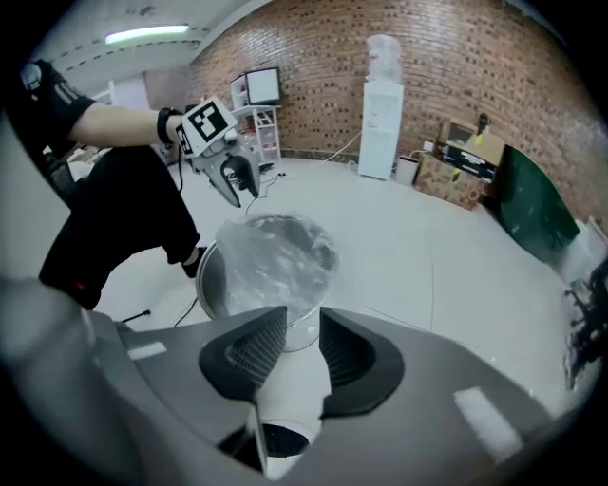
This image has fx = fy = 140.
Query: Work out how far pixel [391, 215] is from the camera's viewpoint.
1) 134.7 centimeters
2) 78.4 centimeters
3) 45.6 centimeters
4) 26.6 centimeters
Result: 2)
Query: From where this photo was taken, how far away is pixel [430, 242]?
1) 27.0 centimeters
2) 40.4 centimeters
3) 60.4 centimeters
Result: 3)
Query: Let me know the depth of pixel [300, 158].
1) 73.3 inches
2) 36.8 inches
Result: 1)
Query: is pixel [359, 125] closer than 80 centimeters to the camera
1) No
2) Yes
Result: 1)
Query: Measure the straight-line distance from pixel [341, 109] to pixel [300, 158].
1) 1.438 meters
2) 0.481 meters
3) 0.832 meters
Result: 3)
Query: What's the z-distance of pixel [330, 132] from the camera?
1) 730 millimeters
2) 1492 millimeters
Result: 2)
